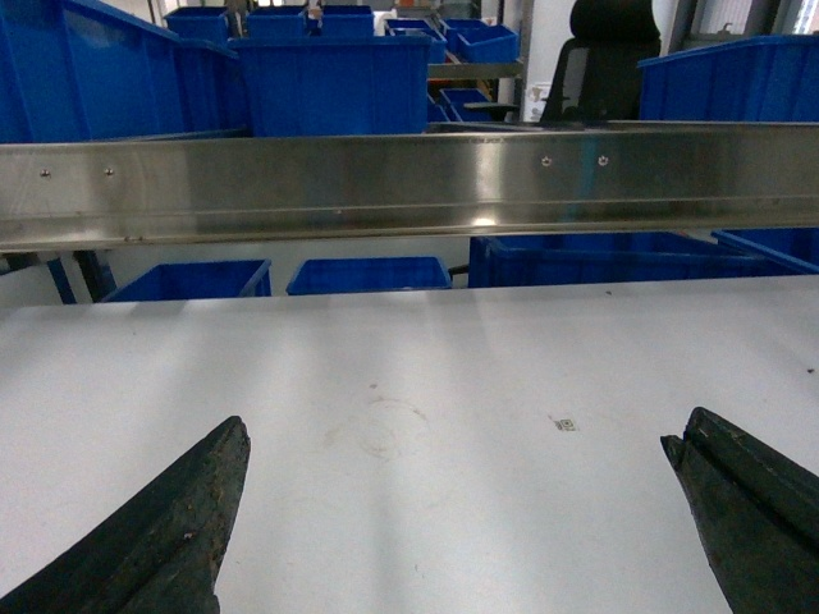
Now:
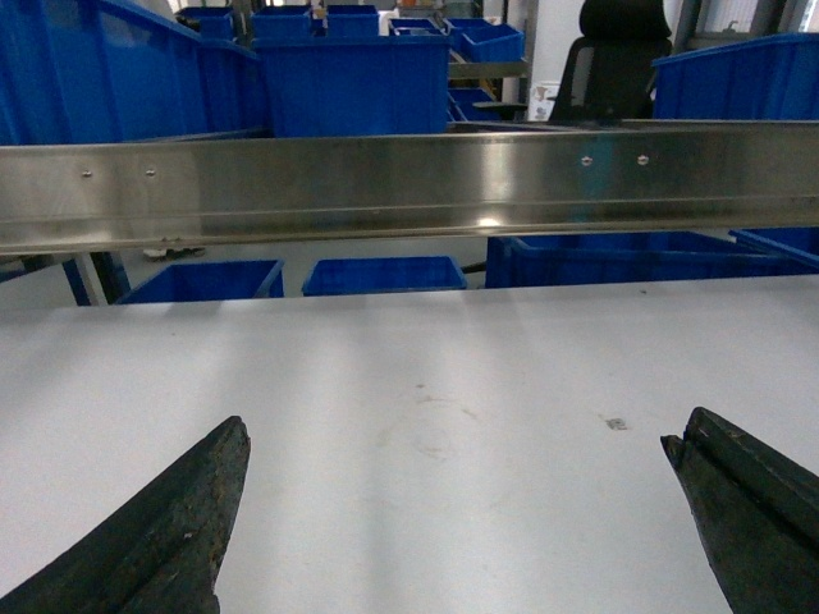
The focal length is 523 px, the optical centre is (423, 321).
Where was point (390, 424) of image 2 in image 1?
[339, 423]
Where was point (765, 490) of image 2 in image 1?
on the gripper
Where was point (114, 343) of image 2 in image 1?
[74, 342]
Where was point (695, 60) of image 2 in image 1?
[678, 62]
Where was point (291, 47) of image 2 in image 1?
[269, 48]
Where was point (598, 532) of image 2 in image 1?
[532, 533]
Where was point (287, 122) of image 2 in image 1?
[266, 122]
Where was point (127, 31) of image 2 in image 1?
[100, 31]
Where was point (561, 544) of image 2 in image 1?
[493, 544]
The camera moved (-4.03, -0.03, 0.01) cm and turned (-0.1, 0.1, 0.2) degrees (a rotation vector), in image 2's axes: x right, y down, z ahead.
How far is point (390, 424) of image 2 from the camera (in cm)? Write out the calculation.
Same point in image 1: (339, 423)
Lens distortion: small
Corrected for the turn = (339, 423) rotated by (0.1, -0.1, -0.2) degrees = (338, 422)
Parallax in x = 338 - 390 = -52 px
Pixels from centre = 338 - 423 = -85 px
Depth = (focal length * move right - pixels from centre * move ahead) / parallax = (523 * (-4.03) - (-85) * 0.01) / (-52) = (-2107.69 - (-0.85)) / (-52) = -2106.84 / (-52) = 40.5 cm
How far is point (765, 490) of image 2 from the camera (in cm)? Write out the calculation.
Same point in image 1: it moves with the camera, so can't triangulate
Depth ≈ 7.9 cm
